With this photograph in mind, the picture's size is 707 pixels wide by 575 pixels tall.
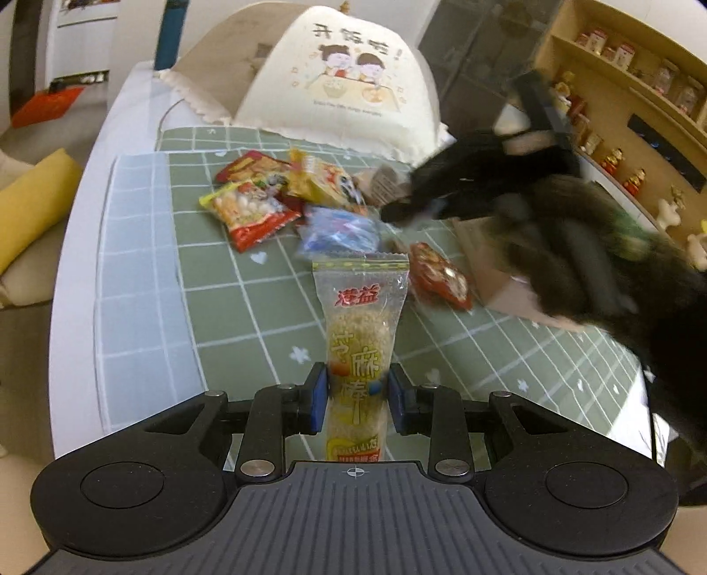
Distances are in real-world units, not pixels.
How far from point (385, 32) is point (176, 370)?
0.666 meters

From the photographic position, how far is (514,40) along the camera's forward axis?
1.186m

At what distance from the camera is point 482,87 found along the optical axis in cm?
144.3

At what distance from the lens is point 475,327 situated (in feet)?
1.057

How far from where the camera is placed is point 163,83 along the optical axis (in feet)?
1.700

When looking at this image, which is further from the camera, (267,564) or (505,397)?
(505,397)

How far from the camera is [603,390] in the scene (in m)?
0.335

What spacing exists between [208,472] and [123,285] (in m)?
0.221

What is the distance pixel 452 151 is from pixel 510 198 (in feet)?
0.174

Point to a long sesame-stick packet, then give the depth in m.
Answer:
(360, 336), 0.123 m

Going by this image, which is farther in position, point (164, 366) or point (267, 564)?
point (164, 366)

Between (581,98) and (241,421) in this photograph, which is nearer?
(241,421)

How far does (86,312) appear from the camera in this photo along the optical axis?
0.605 ft

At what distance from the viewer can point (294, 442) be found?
7.41 inches

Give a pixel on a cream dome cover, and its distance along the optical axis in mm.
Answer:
(354,89), 489 mm

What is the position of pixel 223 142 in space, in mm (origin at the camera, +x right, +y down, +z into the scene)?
(-183, -208, 401)

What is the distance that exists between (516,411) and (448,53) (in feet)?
7.026

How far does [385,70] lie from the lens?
1.641 feet

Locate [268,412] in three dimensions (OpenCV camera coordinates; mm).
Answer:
(-23, 32, 82)
